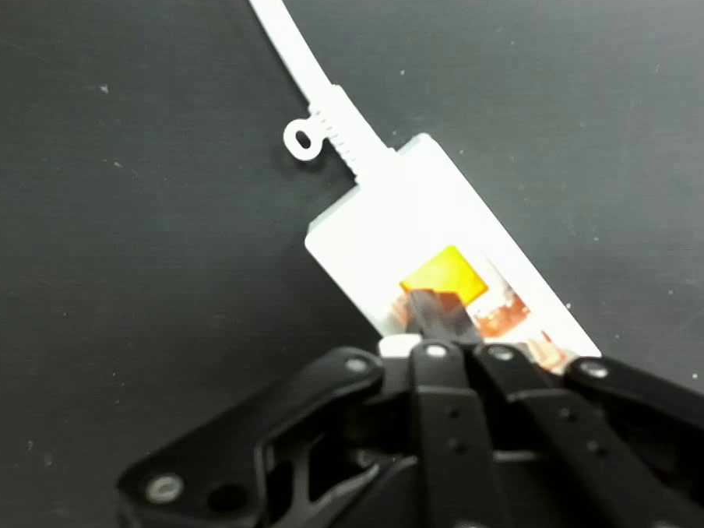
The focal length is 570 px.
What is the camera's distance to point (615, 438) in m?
0.09

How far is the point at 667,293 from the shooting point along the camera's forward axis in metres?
0.21

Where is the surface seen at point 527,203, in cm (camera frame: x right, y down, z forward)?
(6.2, -2.1, 20.5)

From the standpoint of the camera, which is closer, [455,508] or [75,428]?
[455,508]

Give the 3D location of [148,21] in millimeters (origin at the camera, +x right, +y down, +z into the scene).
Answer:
(-69, -83, 193)

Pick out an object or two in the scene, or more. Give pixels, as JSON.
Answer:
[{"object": "white cord", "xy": [293, 49]}]

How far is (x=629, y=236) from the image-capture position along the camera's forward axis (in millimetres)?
207

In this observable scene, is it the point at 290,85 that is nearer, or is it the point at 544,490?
the point at 544,490

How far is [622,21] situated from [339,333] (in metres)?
0.14

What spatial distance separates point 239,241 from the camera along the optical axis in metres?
0.21

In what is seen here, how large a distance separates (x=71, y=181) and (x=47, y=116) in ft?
0.08

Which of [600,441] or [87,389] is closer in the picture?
[600,441]

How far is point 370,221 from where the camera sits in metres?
0.18

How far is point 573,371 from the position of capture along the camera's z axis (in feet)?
0.40

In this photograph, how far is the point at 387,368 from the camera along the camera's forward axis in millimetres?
130

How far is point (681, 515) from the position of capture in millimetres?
74

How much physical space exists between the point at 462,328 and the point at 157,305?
0.416 feet

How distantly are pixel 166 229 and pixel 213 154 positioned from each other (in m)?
0.03
